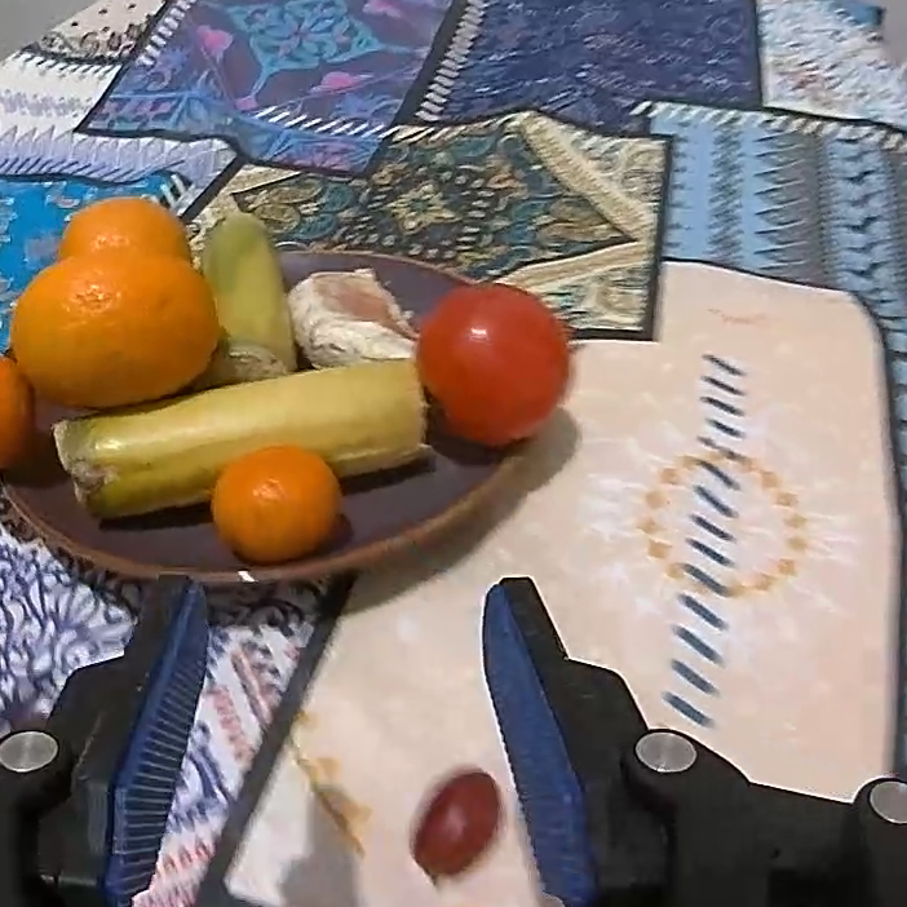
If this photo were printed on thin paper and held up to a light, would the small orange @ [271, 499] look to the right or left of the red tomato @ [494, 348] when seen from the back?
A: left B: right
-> B
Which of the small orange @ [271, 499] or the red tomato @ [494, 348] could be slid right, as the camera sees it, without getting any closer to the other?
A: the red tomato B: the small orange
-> A
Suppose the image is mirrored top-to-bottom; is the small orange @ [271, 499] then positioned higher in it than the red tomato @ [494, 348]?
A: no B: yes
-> B
